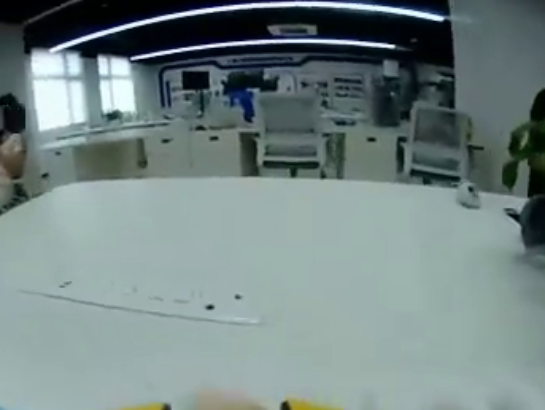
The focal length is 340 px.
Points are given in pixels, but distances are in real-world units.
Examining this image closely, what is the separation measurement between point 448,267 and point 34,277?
585 mm

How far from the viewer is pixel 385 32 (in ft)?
18.385

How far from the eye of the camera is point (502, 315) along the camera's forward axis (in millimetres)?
300

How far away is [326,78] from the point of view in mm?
6199

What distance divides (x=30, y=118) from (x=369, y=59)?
5991 mm

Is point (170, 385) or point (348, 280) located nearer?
point (170, 385)

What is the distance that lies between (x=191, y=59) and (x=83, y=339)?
6830 millimetres

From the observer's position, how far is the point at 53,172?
2.738 m

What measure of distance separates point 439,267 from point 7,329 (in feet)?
1.788

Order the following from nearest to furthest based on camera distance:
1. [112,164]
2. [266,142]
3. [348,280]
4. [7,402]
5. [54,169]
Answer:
[7,402], [348,280], [266,142], [54,169], [112,164]

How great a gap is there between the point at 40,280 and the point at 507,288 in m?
0.633

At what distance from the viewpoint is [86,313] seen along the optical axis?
30.9 cm

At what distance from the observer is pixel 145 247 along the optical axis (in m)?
0.477

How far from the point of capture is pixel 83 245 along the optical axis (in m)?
0.483

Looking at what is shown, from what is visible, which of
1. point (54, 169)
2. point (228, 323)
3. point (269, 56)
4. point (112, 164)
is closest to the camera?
point (228, 323)

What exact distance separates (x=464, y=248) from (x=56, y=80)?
618.7 centimetres

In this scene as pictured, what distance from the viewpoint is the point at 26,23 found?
309.3 cm

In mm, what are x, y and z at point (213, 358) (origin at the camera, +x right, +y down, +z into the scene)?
(-48, 130, 258)

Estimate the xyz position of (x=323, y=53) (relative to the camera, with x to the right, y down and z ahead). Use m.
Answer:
(1.054, -2.968, 6.010)

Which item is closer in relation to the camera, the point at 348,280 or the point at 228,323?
the point at 228,323

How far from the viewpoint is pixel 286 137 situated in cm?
240.8

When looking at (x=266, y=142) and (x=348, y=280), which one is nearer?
(x=348, y=280)

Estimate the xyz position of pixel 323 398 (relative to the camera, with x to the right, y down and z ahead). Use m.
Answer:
(0.042, 0.142, 0.218)
